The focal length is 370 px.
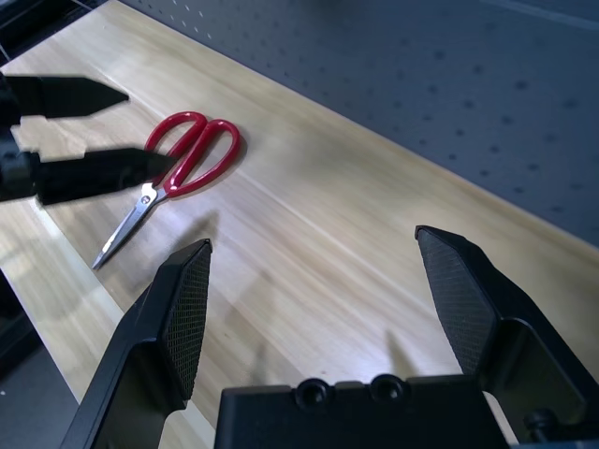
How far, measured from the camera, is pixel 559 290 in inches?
8.71

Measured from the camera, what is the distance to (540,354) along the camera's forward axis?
0.239 feet

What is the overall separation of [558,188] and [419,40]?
0.12 metres

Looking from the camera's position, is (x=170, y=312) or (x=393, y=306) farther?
(x=393, y=306)

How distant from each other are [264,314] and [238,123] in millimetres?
172

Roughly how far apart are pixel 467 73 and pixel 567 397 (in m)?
0.18

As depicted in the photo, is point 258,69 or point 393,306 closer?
point 393,306

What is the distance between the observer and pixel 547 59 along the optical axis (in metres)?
0.17

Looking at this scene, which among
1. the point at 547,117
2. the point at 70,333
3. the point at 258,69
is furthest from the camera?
the point at 258,69

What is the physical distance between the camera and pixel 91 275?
26.7cm

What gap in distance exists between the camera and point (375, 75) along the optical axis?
0.808 feet

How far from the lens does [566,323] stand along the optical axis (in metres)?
0.21

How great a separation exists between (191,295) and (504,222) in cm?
22.2

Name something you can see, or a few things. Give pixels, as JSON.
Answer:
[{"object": "scissors", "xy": [183, 162]}]

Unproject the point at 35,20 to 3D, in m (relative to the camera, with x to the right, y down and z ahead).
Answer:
(-0.448, -0.353, 0.633)

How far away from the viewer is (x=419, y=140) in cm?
26.2

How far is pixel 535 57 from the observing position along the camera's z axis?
0.552 ft

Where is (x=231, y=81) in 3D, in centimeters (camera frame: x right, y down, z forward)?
(-5.9, -13.6, 35.0)
